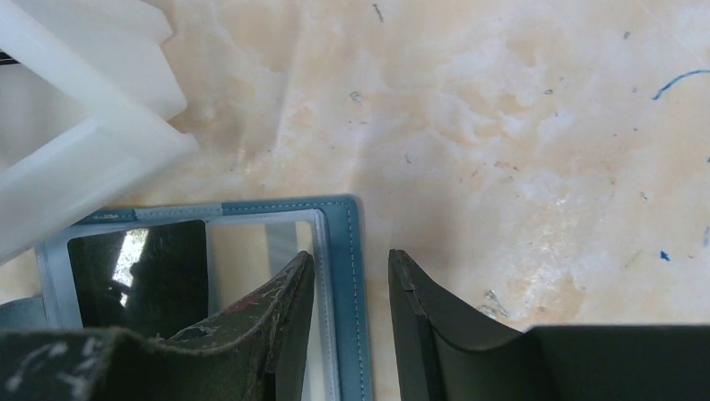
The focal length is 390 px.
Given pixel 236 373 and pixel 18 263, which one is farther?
pixel 18 263

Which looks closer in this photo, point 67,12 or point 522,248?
point 67,12

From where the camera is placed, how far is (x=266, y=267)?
16.3 centimetres

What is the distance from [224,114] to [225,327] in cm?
10.7

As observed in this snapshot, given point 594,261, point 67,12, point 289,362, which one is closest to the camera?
point 289,362

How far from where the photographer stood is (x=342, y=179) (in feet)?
0.501

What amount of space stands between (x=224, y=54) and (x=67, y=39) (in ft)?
0.202

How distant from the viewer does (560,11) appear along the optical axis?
0.419ft

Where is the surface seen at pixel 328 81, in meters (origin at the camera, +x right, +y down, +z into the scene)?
(-0.010, -0.046, 0.149)

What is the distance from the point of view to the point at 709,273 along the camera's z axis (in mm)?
127

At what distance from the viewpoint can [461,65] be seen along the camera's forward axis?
0.137m

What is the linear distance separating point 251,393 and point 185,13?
154 millimetres

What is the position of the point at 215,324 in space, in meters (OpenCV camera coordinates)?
(-0.028, 0.025, 0.079)

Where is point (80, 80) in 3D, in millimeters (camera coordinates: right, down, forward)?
(-75, -33, 106)

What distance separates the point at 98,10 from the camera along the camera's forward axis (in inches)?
4.87

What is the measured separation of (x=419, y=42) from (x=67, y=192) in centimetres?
13.8

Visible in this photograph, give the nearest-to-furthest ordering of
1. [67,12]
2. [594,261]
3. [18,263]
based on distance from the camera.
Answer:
1. [67,12]
2. [594,261]
3. [18,263]

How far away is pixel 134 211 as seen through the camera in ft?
0.570

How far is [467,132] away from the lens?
0.459 feet

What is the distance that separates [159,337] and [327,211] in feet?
0.289

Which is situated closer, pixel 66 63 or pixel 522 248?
pixel 66 63

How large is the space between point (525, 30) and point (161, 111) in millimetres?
134

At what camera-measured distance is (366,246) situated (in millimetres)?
154
